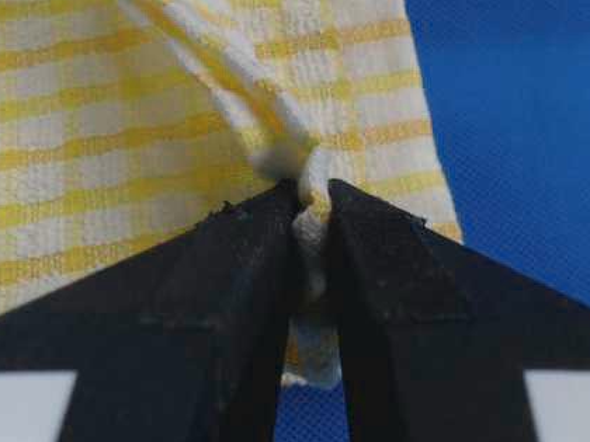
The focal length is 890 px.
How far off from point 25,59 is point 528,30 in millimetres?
123

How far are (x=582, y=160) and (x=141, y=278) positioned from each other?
147mm

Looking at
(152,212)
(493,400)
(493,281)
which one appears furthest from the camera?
(152,212)

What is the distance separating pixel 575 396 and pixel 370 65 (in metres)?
0.109

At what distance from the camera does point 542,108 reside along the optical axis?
0.219m

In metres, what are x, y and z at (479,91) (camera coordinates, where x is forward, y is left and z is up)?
(0.219, -0.046, 0.032)

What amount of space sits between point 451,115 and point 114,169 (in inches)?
3.36

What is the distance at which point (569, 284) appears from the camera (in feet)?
0.352

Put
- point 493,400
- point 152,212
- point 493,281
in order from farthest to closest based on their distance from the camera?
point 152,212 → point 493,281 → point 493,400

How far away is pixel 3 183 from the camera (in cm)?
17.7

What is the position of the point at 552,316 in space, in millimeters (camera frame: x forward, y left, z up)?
(102, -29, -11)

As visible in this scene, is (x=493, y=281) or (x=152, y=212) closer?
(x=493, y=281)

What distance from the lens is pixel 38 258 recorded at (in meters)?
0.117

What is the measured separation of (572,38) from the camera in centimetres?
22.4

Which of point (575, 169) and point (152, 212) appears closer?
point (152, 212)

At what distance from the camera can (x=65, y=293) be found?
9.9 cm

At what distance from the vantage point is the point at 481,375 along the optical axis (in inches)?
3.13

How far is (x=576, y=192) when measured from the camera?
215 millimetres

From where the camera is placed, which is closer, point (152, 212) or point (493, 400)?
point (493, 400)

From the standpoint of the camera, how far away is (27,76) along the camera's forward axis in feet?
0.604

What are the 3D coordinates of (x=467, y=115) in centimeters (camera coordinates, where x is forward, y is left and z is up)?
(21.7, -4.2, 2.6)
